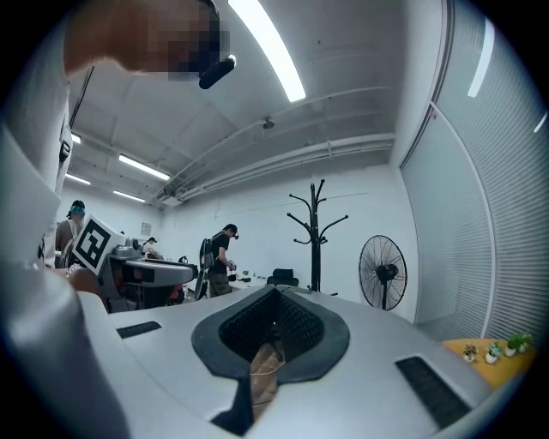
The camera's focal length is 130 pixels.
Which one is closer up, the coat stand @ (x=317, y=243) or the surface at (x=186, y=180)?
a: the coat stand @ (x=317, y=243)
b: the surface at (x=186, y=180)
a
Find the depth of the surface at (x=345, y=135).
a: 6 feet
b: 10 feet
a
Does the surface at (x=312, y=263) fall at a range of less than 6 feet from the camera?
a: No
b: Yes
b
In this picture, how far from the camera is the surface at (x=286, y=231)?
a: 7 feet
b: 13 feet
a
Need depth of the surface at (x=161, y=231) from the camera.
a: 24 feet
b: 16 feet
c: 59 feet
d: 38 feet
b
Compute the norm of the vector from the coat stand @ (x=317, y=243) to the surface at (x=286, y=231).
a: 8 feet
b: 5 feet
b
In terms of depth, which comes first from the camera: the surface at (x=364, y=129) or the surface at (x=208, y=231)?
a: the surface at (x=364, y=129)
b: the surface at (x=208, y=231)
a
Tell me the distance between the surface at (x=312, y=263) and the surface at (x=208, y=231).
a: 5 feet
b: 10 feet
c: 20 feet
b
